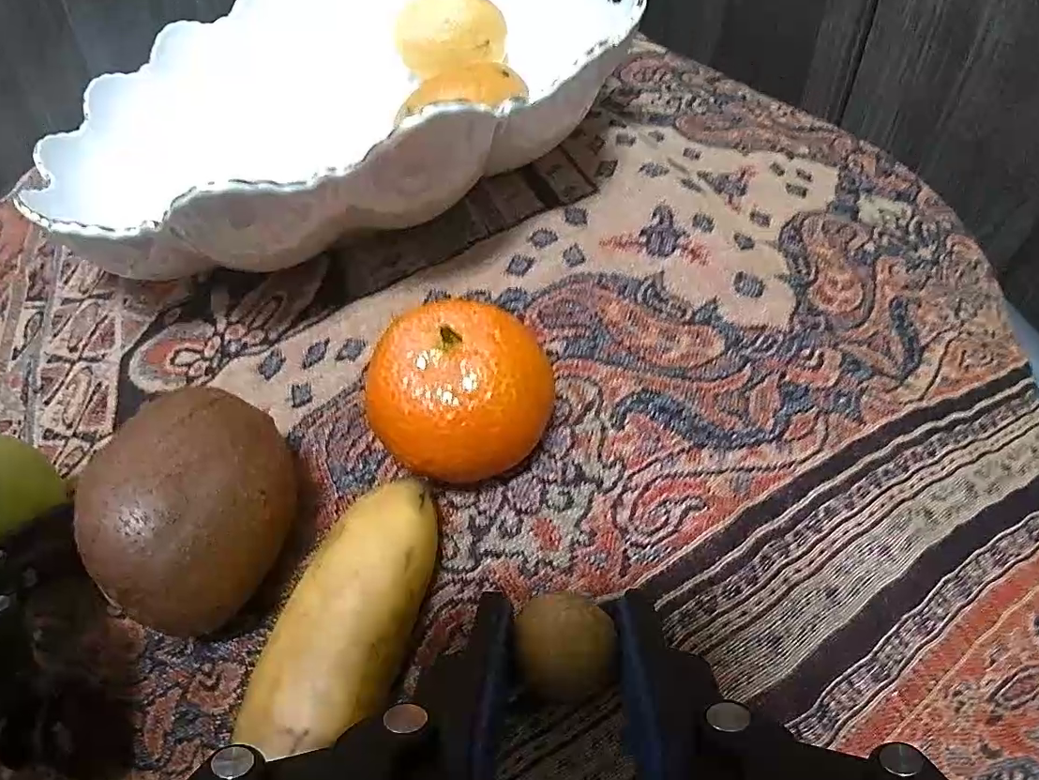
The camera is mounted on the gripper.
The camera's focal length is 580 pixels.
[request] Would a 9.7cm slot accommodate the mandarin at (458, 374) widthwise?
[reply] yes
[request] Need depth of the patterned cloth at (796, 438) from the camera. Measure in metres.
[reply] 0.16m
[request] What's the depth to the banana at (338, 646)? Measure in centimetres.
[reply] 11cm
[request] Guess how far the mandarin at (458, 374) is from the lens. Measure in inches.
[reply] 5in
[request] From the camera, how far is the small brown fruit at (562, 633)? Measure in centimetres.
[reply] 11cm
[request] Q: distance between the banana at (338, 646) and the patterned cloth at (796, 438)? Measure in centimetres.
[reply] 13cm
